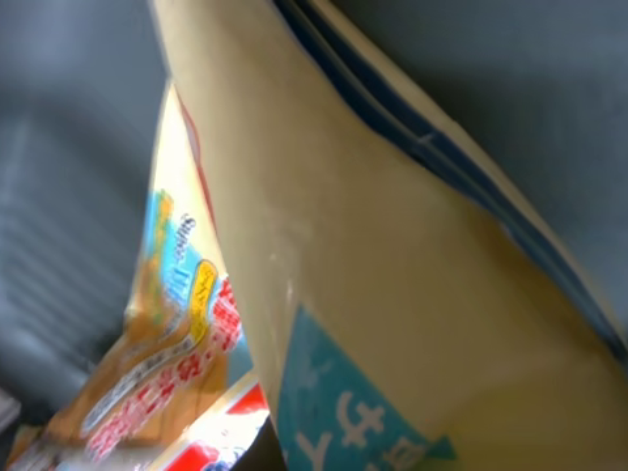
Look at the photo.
Query: I want to know how far the surface at (535, 38) is from the camera. (Unit: centimeters) Just the number.
Result: 7.3
Query: Tell me the depth offset from the surface at (531, 43) to the surface at (140, 100). (Unit: centimeters) Just the number.
Result: 3.8
Query: Work out how far the surface at (28, 360) is from the camera's viewpoint. (Unit: centimeters) Just the number.
Result: 19.5
